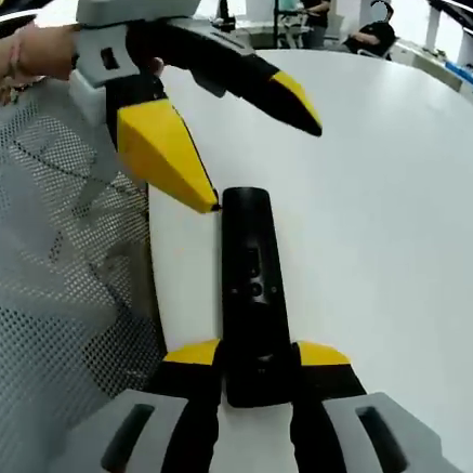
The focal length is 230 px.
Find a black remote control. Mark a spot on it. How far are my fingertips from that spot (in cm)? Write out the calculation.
Where the fingertips would meet: pixel (273, 324), depth ≈ 12.8 cm
Black remote control: pixel (254, 311), depth ≈ 11.7 cm
Ahead = object depth − fingertip depth = 11.7 − 12.8 = -1.1 cm
Right of the fingertips ≈ -1.1 cm
Down from the fingertips ≈ -1.3 cm
Total distance = √(ahead² + right² + down²) = √((-1.1)² + (-1.1)² + (-1.3)²) = 2.0 cm
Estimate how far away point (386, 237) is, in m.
0.17
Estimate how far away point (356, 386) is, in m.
0.06
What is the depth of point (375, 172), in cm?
20.9
